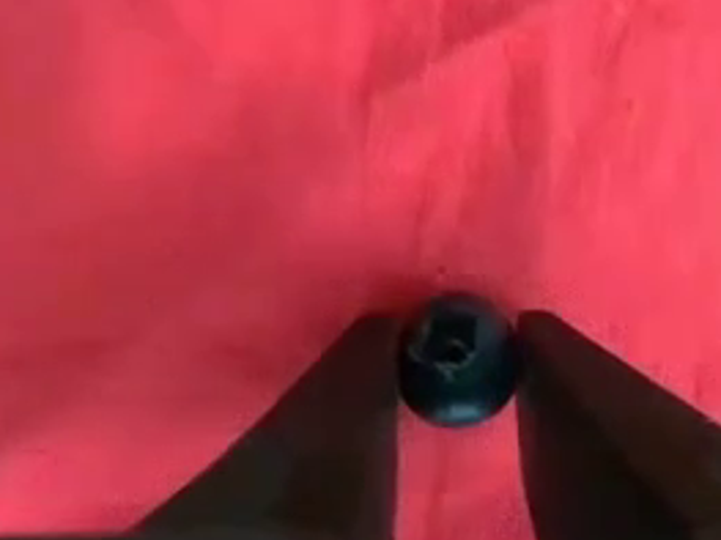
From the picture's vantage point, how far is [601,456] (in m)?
0.07

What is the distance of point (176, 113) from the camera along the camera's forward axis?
0.309 ft

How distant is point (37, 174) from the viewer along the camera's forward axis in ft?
0.32

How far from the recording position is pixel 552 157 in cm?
9.7

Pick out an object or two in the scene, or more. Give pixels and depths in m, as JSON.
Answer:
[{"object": "red cloth", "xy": [37, 116], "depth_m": 0.094}]

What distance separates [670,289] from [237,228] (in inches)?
1.94

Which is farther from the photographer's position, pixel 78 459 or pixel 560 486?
pixel 78 459

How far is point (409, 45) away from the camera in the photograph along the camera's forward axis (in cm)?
9.3

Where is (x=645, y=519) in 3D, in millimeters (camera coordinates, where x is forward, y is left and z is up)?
(65, -21, -18)

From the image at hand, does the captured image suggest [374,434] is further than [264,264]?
No

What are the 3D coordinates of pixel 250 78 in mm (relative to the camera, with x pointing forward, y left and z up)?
(93, 12, 20)

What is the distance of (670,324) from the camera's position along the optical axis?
4.02 inches

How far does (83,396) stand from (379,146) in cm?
4.5

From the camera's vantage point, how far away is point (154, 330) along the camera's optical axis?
10.2 centimetres

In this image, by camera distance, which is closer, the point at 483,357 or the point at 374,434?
the point at 374,434

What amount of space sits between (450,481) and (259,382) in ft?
0.08

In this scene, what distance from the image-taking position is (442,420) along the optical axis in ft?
0.33
